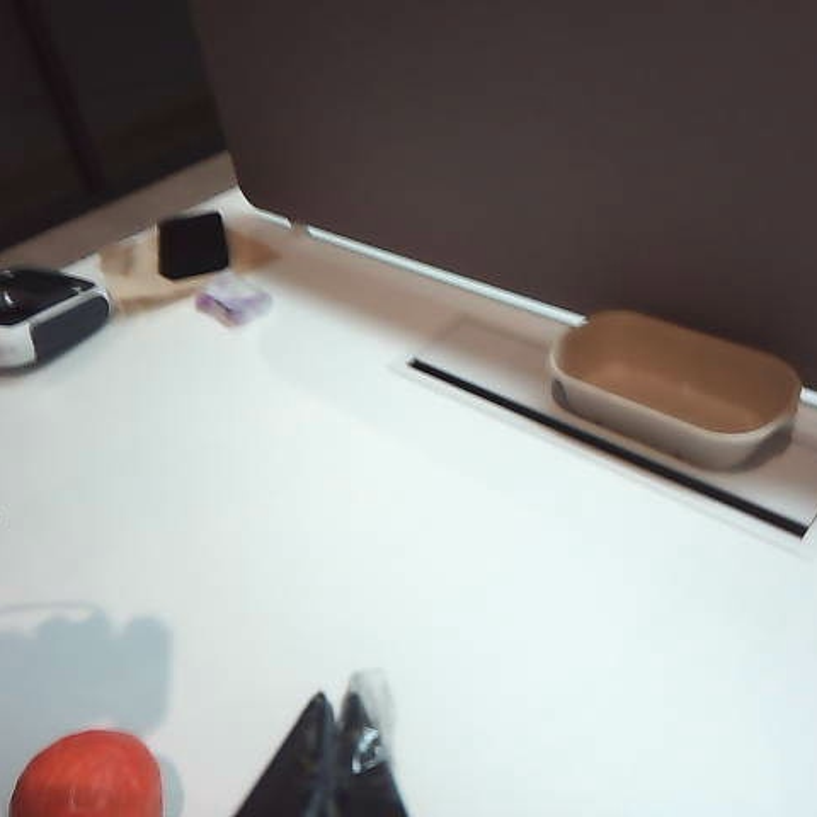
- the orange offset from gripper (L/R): 6.2 in to the left
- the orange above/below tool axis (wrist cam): 10.8 in down
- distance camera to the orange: 15.1 in
